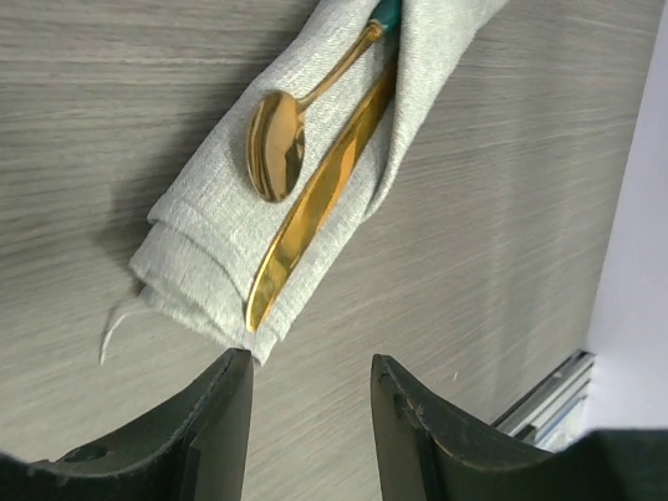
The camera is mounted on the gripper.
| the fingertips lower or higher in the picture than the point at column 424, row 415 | higher |
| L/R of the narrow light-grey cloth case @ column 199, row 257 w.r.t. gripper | left |
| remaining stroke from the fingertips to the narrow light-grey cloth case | 4.9cm |
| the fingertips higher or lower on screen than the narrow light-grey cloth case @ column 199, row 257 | lower |
